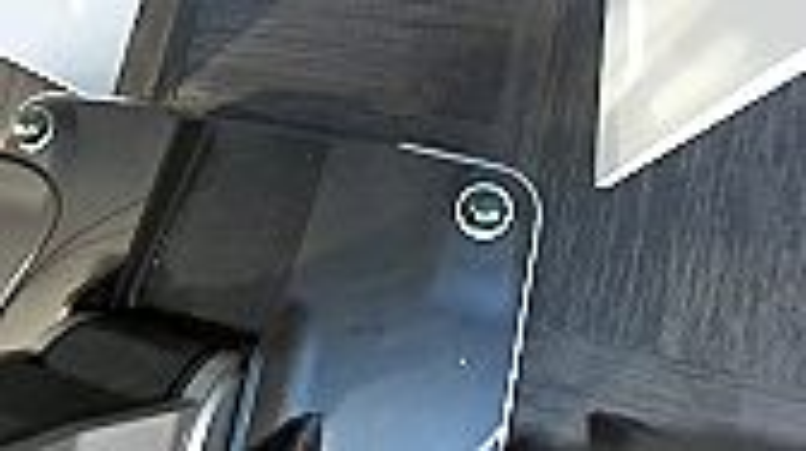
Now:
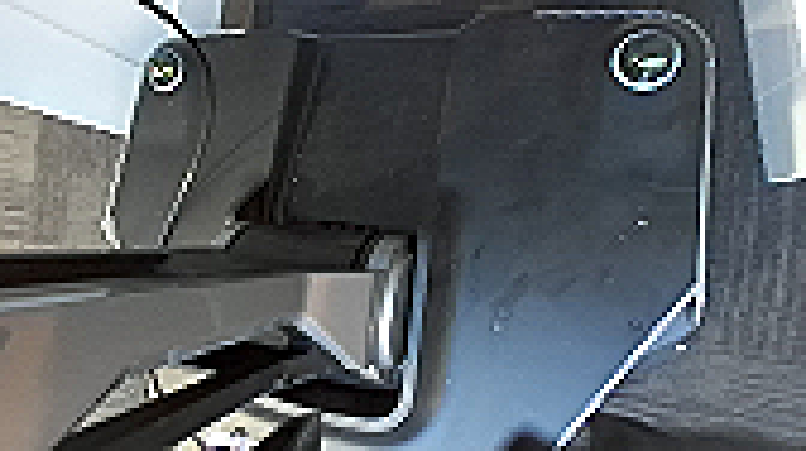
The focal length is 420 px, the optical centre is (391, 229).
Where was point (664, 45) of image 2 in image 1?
[499, 200]
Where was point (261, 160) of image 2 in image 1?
[119, 242]
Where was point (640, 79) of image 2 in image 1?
[477, 225]
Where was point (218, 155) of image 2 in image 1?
[72, 230]
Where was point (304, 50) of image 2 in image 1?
[185, 131]
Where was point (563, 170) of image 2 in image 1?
[403, 300]
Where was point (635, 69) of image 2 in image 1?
[473, 217]
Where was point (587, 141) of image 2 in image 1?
[427, 276]
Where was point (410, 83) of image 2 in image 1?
[285, 183]
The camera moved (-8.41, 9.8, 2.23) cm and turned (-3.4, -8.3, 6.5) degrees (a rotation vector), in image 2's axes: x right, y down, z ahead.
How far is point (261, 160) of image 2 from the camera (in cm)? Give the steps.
Same point in image 1: (119, 242)
Lens distortion: small
Corrected for the turn = (119, 242) rotated by (3.4, 8.3, -6.5) degrees = (200, 242)
Parallax in y = 242 - 160 = 82 px
Pixels from centre = 242 - 229 = 13 px
Depth = (focal length * move down - pixels from centre * move ahead) / parallax = (420 * 9.8 - 13 * 2.23) / 82 = (4116 - 28.99) / 82 = 4087.01 / 82 = 49.8 cm
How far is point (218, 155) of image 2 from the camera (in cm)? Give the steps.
Same point in image 1: (72, 230)
Lens distortion: small
Corrected for the turn = (72, 230) rotated by (3.4, 8.3, -6.5) degrees = (160, 236)
Parallax in y = 236 - 155 = 81 px
Pixels from centre = 236 - 229 = 7 px
Depth = (focal length * move down - pixels from centre * move ahead) / parallax = (420 * 9.8 - 7 * 2.23) / 81 = (4116 - 15.61) / 81 = 4100.39 / 81 = 50.6 cm
